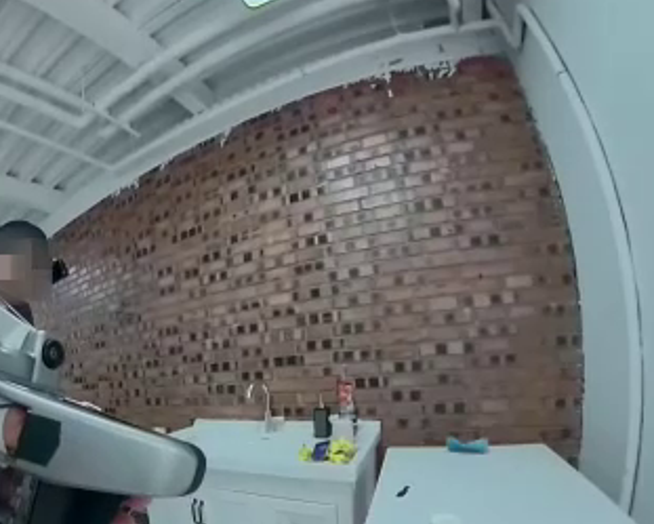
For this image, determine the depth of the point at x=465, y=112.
Approximately 5.0 ft.
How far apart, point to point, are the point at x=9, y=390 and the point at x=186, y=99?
Approximately 7.6 ft.
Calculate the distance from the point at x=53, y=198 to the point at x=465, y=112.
Approximately 11.4 ft.
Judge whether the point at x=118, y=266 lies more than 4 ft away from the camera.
Yes.
